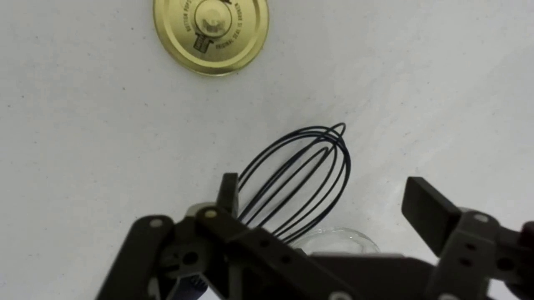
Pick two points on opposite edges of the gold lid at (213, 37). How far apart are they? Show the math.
Real size ≈ 6.1 cm
Edge pixels: (159, 37), (265, 37)
Size in pixels = 265 - 159 = 106 px
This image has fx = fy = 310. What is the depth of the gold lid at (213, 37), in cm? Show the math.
Depth = focal length * real size / size in pixels = 310 * 6.1 / 106 = 17.8 cm
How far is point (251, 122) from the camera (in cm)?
20.8
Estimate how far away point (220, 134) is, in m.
0.206
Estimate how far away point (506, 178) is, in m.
0.273
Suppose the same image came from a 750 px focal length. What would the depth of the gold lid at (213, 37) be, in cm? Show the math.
Depth = focal length * real size / size in pixels = 750 * 6.1 / 106 = 43.2 cm
